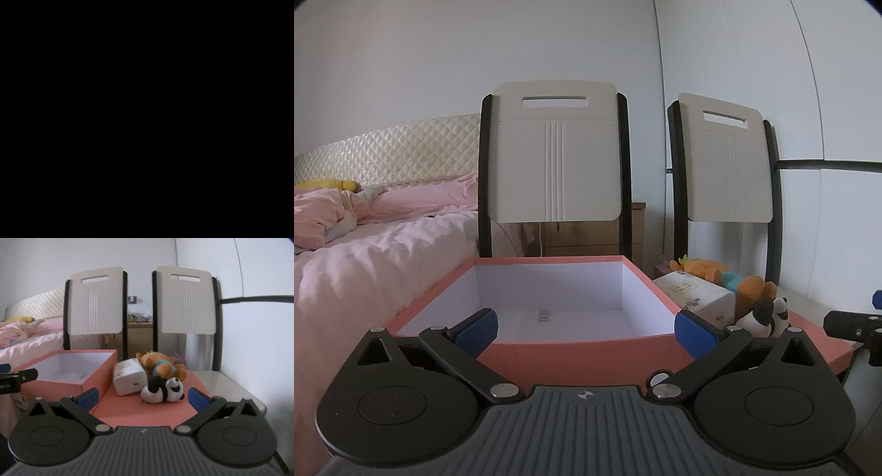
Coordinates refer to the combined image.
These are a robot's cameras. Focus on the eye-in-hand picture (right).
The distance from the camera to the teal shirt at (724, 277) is 439mm.
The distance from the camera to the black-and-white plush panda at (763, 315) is 299mm.
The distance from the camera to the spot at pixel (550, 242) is 1039mm.
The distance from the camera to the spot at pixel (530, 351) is 211mm.
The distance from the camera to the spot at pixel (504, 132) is 560mm.
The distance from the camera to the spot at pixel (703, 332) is 102mm.
